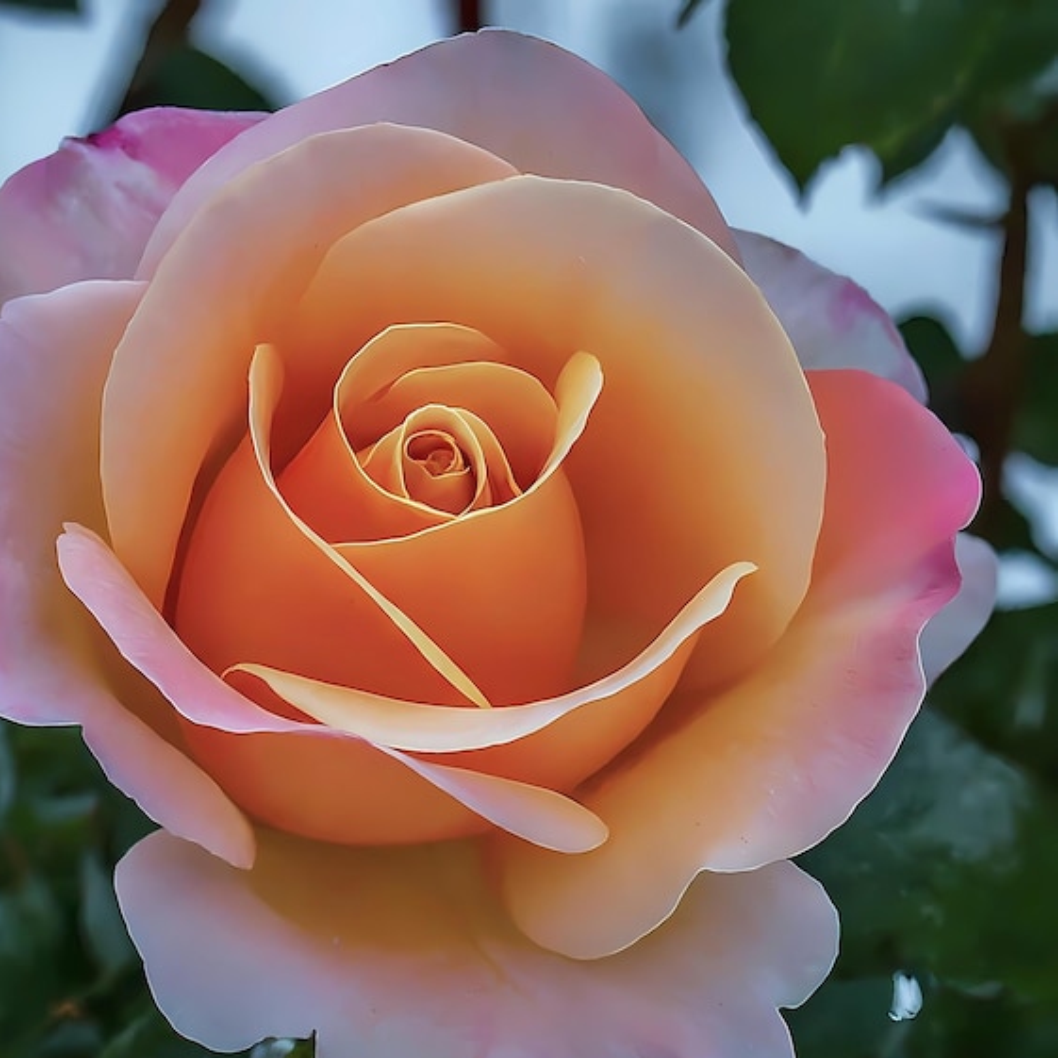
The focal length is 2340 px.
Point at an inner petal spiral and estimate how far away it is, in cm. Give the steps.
Location: (406, 408)
Edges: (287, 500), (536, 380)
Size in pixels = sqrt((536 - 287)^2 + (500 - 380)^2) = 276 px
True size: about 2.5 cm
Distance = focal length * true size / size in pixels = 2340 * 2.5 / 276 = 21.2 cm
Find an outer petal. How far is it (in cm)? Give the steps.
Location: (479, 992)
Edges: (140, 947), (785, 1032)
Size in pixels = sqrt((785 - 140)^2 + (1032 - 947)^2) = 651 px
True size: about 5.5 cm
Distance = focal length * true size / size in pixels = 2340 * 5.5 / 651 = 19.8 cm
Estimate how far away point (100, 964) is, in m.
0.301
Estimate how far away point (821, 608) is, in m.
0.213
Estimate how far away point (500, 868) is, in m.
0.212
